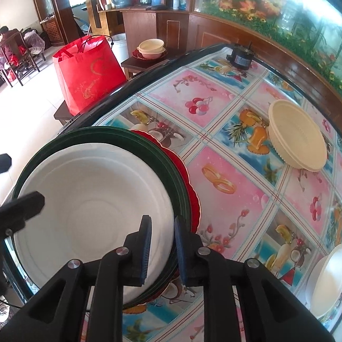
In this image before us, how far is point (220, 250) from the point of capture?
171mm

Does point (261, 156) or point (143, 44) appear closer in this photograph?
point (261, 156)

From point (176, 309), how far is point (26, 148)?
161.1cm

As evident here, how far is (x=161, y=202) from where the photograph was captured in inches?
4.83

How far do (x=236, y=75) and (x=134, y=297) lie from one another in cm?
43.0

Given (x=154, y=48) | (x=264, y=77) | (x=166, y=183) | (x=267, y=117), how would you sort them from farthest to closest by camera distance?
(x=154, y=48), (x=264, y=77), (x=267, y=117), (x=166, y=183)

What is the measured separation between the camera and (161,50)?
70.6 centimetres

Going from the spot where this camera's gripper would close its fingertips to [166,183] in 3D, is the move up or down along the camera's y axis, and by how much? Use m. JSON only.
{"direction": "up", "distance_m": 0.032}

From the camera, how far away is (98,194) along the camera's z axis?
156mm

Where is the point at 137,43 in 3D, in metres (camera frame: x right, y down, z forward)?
(-0.279, -1.146, 1.093)

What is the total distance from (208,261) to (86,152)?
0.133 meters

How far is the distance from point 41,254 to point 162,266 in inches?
4.51

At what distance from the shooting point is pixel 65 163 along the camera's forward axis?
5.27 inches

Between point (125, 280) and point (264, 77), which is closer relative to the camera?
point (125, 280)

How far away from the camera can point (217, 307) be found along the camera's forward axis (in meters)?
0.040

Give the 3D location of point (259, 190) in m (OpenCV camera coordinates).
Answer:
(0.125, 0.027, 0.203)

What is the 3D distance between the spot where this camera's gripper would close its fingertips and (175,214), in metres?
0.012

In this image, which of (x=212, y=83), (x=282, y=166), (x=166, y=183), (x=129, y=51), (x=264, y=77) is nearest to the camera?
(x=166, y=183)

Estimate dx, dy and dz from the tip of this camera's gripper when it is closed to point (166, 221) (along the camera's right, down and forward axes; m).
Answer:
(0.002, -0.006, -0.015)

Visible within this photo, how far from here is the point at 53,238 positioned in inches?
4.76

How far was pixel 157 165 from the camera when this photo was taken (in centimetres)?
14.6

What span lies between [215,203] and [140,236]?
130mm

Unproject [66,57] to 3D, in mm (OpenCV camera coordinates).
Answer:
(-388, -445, 409)

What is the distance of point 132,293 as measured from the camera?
0.087 metres

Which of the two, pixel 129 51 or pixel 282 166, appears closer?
pixel 282 166

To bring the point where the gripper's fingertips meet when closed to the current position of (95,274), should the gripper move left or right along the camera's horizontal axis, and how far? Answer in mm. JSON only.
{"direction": "left", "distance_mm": 31}

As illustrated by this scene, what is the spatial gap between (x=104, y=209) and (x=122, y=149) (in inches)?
2.60
